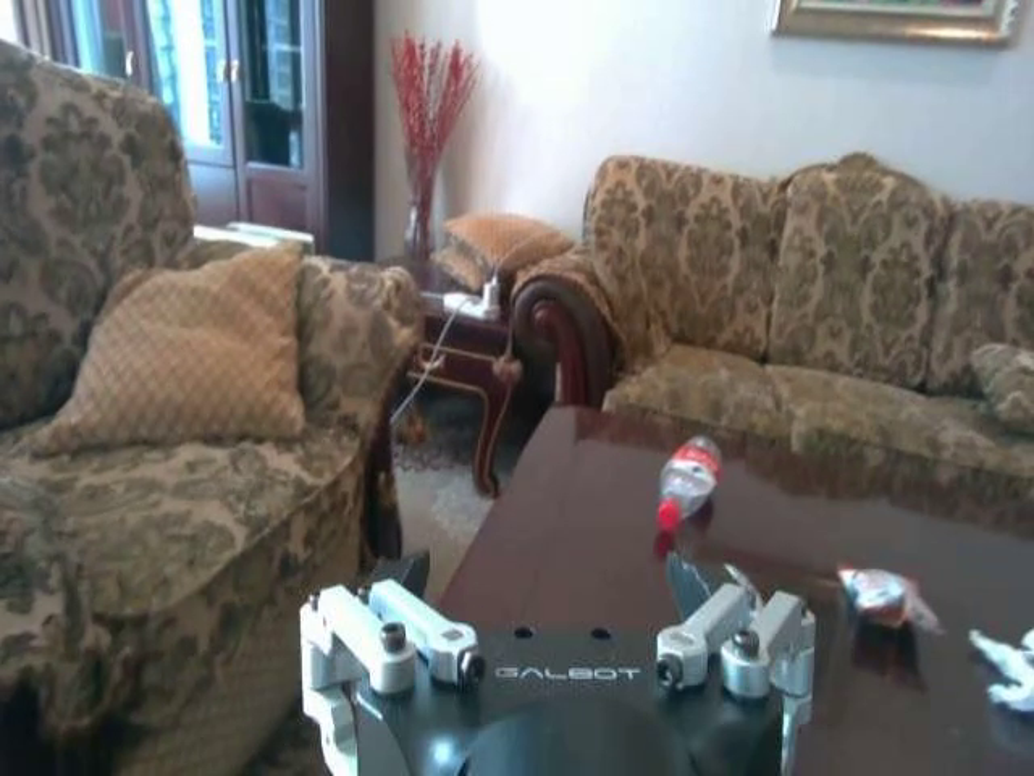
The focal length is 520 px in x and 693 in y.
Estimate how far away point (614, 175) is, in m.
2.074
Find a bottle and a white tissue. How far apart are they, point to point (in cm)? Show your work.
Bottle: pixel (690, 472), depth ~ 84.3 cm
White tissue: pixel (1007, 658), depth ~ 61.1 cm
Offset in the image plane ~ 32.9 cm
Depth offset = 84.3 - 61.1 = 23.2 cm
Total distance = sqrt(offset in the image plane**2 + depth offset**2) = sqrt(32.9**2 + 23.2**2) = 40.3 cm
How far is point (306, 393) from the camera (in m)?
1.189
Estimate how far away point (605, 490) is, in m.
0.874
